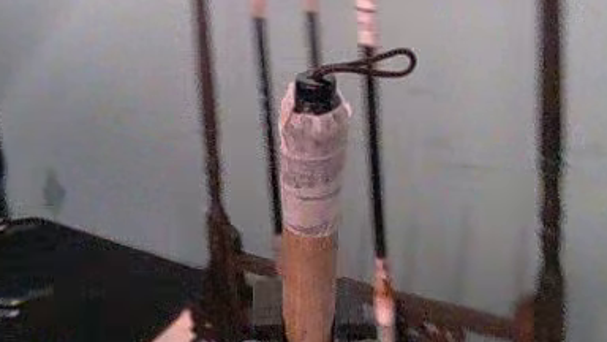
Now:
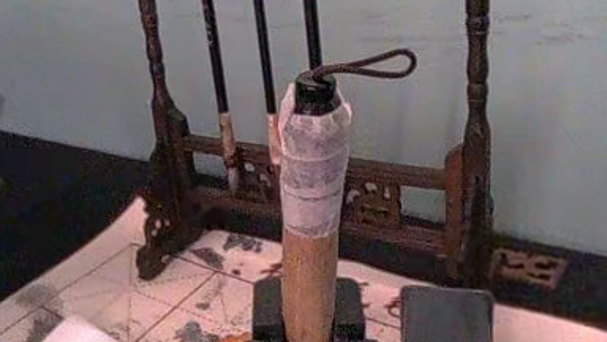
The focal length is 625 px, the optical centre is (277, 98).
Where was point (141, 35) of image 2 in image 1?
[201, 147]
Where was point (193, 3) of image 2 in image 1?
[255, 123]
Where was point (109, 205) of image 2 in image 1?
[156, 317]
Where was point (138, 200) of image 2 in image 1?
[186, 316]
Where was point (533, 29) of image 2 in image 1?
out of view
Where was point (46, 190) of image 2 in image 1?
[95, 295]
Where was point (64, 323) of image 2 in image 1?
out of view
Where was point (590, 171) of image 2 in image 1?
out of view
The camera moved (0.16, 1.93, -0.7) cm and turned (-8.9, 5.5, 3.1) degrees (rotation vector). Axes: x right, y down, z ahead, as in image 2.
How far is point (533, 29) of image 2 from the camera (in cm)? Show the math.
Same point in image 1: out of view, so can't triangulate
Estimated depth ≈ 44.5 cm
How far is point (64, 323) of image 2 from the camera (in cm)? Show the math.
Same point in image 1: out of view, so can't triangulate
Estimated depth ≈ 45.7 cm
